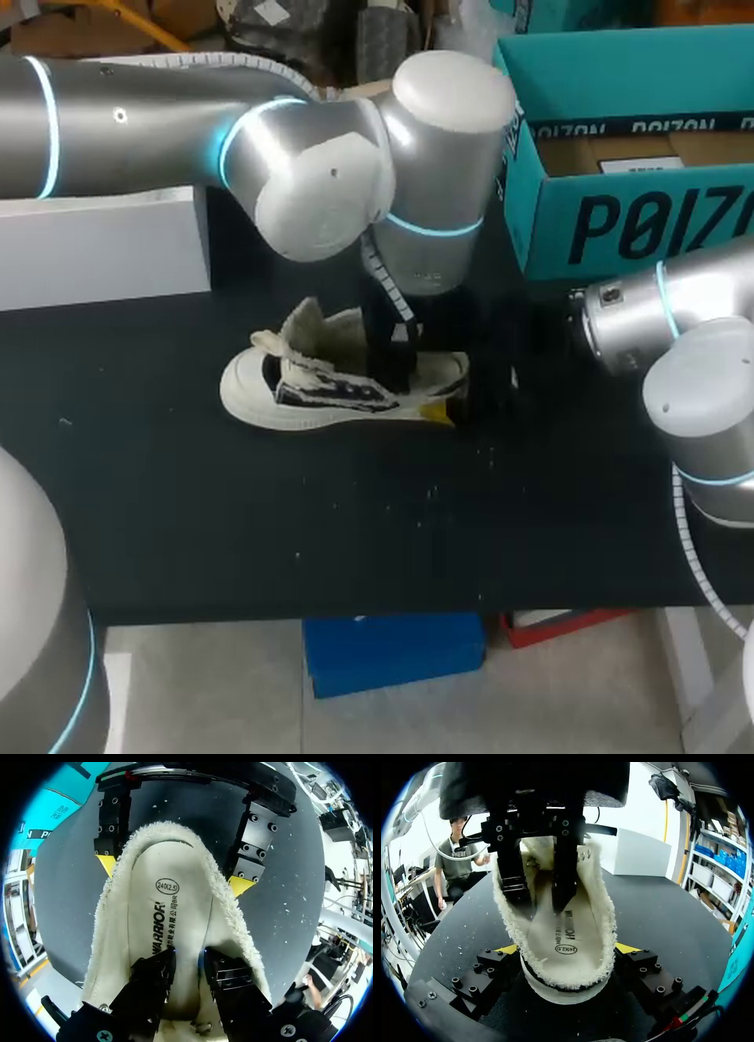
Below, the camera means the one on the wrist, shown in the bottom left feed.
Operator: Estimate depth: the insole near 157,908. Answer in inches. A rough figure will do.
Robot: Around 4 in.
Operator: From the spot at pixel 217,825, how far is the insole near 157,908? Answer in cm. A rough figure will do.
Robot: About 10 cm.
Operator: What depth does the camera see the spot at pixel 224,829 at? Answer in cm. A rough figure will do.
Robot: The depth is 10 cm.
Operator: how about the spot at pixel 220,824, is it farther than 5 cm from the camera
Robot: Yep.
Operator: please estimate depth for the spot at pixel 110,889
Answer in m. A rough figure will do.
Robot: Estimated at 0.06 m.
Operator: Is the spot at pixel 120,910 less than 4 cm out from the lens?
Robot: Nope.
